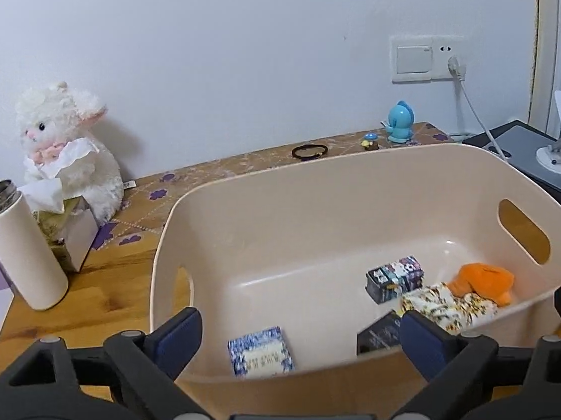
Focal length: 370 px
**If the blue figurine tows the plush lamb behind it, which way is the pair heading in the image, right or left?**
Right

**Someone sharing the camera's viewpoint is told to glance toward the plush lamb. With 12 o'clock straight ahead, should they glance nearer 9 o'clock or 3 o'clock?**
9 o'clock

**Which way must the camera pan, right or left, for the blue figurine to leave the frame without ever passing the middle?**
Left

**When painting this scene from back to front, would the white cylinder bottle at (16, 240) be painted before the blue figurine?**
No

